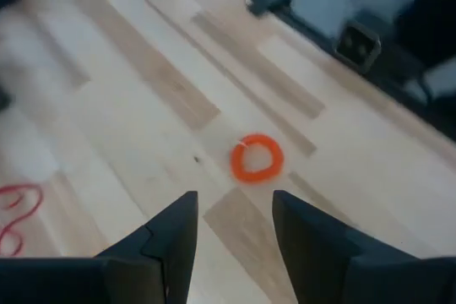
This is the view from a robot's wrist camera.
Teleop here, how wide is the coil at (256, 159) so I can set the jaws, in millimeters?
I'd estimate 57 millimeters.
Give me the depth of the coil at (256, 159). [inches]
Close to 11.4 inches.
